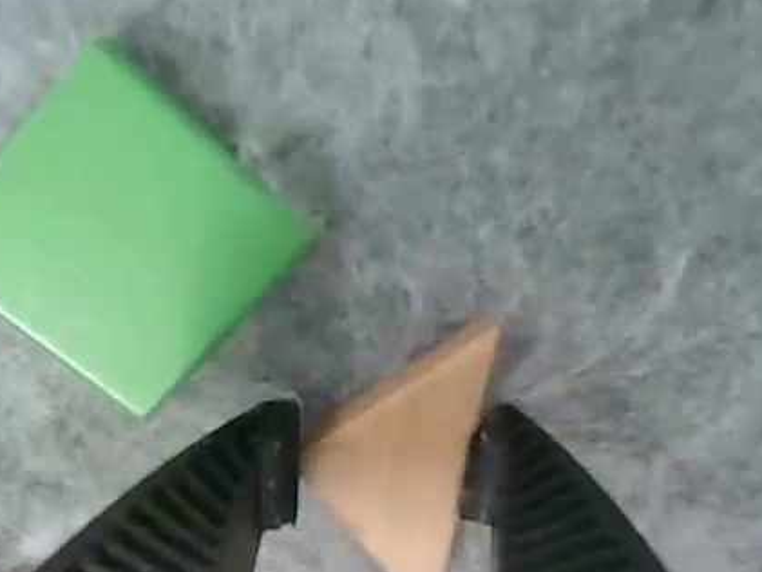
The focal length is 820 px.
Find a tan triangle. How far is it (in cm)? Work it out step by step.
Location: (388, 455)
Edge pixels: (317, 436), (463, 469)
Span in the image = √((463 − 317)² + (469 − 436)²) = 150 px
Real span ≈ 2.4 cm
Depth = focal length × real span ÷ span in the image = 820 × 2.4 ÷ 150 = 13.1 cm
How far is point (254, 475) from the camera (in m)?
0.114
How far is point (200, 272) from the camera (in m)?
0.117
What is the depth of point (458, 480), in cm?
13.0
